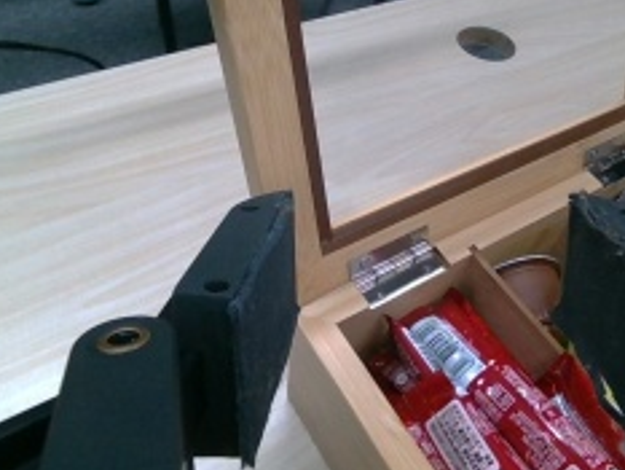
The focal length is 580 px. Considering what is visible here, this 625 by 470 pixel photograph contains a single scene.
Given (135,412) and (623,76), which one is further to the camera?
(623,76)

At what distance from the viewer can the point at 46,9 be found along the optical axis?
1.520 m

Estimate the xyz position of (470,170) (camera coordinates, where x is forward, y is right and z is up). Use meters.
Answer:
(0.241, 0.068, 0.027)

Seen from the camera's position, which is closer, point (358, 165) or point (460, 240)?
point (358, 165)

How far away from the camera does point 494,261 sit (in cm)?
24.8

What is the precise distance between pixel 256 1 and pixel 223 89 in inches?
9.97

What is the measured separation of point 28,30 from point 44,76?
0.189m

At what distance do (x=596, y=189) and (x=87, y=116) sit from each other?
1.003 ft

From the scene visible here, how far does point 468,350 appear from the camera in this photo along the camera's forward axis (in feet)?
0.719

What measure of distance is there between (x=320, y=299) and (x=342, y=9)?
0.337 ft

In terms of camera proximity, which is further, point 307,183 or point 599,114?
point 599,114

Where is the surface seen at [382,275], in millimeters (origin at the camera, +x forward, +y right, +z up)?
(227, 28, -16)

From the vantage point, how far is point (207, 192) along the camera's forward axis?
0.348 meters

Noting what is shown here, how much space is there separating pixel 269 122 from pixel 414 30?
0.064 metres

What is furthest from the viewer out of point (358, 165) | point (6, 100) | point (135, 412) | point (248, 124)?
point (6, 100)

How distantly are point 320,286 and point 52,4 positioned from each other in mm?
1594

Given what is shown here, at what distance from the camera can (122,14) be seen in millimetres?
1534

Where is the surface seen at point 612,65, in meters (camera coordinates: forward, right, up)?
(0.262, 0.145, 0.082)

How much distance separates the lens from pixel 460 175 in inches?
9.40

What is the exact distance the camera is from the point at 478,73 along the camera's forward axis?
22.3 cm

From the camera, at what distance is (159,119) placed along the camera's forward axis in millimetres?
385

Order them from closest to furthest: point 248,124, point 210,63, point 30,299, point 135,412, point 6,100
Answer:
point 135,412 → point 248,124 → point 30,299 → point 6,100 → point 210,63

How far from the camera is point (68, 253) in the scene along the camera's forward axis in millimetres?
318
